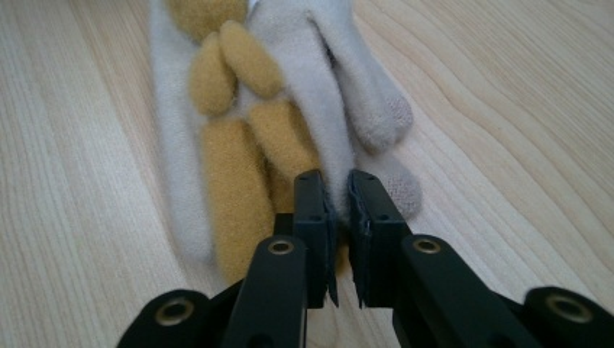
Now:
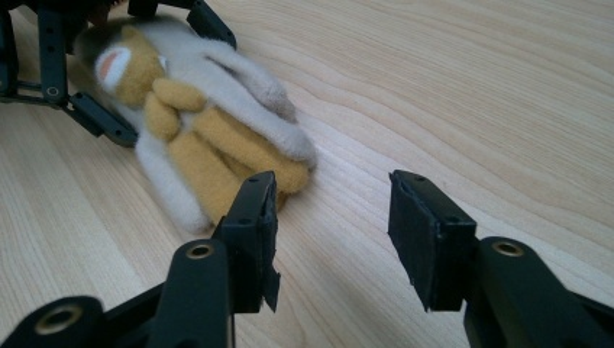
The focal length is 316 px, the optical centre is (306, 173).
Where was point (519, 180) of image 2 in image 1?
out of view
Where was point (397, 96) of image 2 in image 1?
[552, 138]
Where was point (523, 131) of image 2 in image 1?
out of view
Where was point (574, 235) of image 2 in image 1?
out of view
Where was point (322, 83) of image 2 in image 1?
[461, 85]
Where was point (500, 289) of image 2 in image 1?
on the gripper
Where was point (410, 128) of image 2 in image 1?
[562, 190]
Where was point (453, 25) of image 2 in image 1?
out of view
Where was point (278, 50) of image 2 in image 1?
[409, 14]
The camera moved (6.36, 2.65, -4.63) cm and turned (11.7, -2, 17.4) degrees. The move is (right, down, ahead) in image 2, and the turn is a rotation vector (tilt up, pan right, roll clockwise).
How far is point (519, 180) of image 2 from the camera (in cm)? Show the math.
Same point in image 1: out of view, so can't triangulate
Estimated depth ≈ 16.0 cm
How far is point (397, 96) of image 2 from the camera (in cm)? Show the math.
Same point in image 1: (552, 138)
Lens distortion: small
Without the rotation = (552, 138) rotated by (-11.7, 2, -17.4) degrees = (551, 128)
Shift in x = 551 - 397 = 154 px
Pixels from centre = 551 - 306 = 245 px
Depth = (focal length × move right - pixels from centre × move ahead) / shift = (316 × 6.36 - 245 × (-4.63)) / 154 = (2009.76 - (-1134.35)) / 154 = 3144.11 / 154 = 20.4 cm
